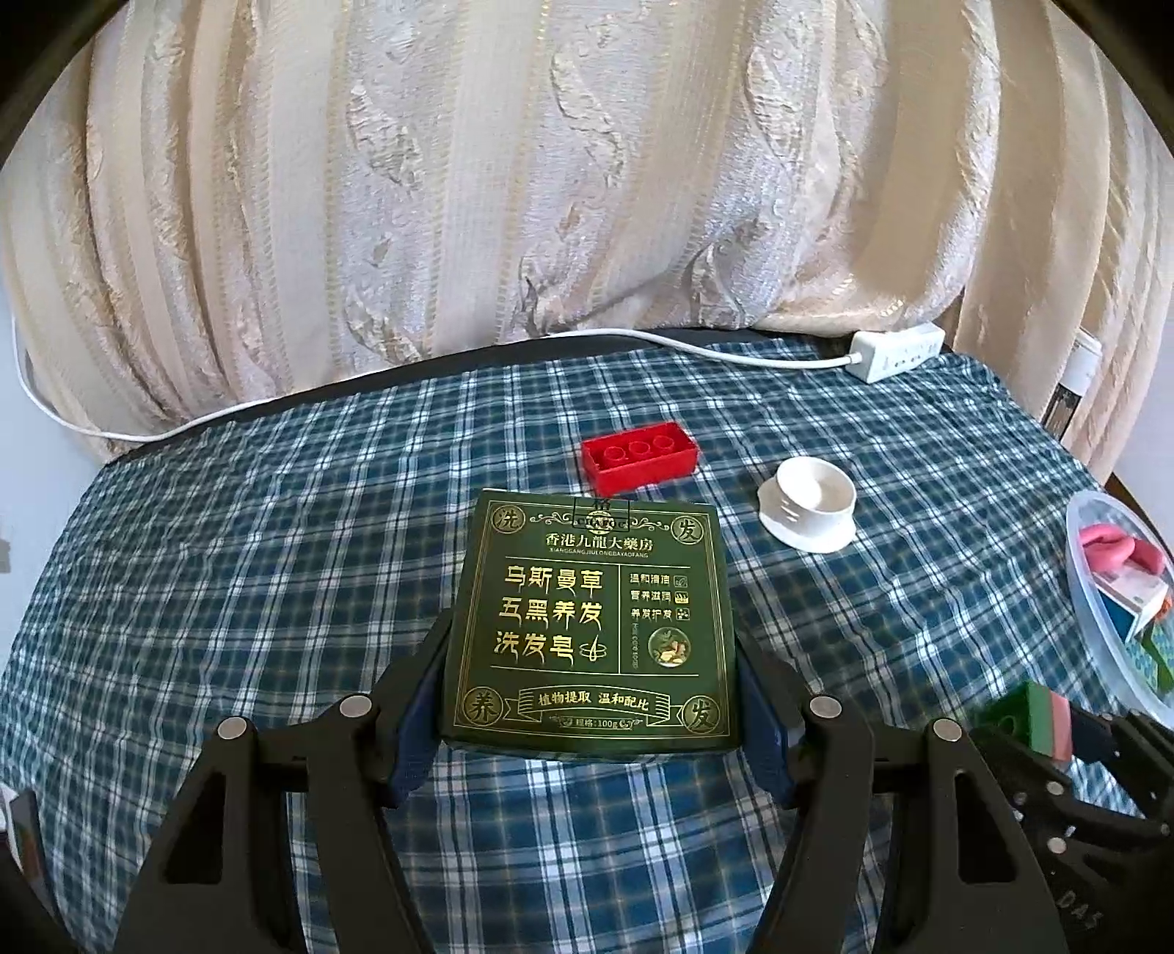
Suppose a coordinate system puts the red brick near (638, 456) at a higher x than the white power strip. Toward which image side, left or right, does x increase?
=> Left
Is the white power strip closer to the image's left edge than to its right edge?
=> No
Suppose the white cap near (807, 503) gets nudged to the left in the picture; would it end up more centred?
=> Yes
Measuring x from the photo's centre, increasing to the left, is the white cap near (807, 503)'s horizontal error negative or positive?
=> Negative
